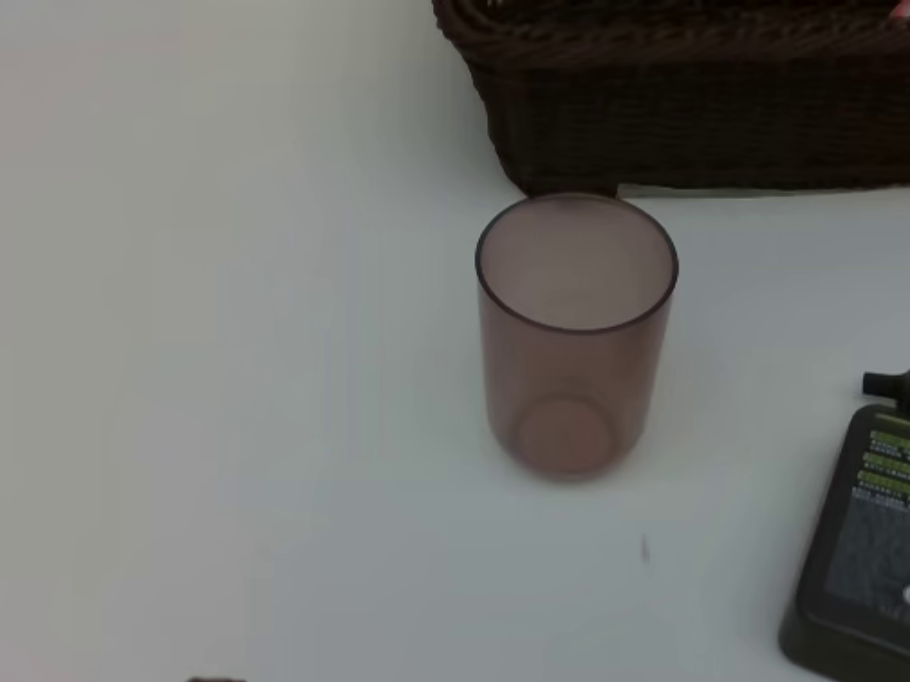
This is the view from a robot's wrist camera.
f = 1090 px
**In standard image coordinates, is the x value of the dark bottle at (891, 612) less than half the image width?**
no

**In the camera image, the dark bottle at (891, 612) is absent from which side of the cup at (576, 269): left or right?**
left

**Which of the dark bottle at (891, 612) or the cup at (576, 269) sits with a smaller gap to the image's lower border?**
the dark bottle

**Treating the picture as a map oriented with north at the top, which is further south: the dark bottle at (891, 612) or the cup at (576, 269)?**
the dark bottle

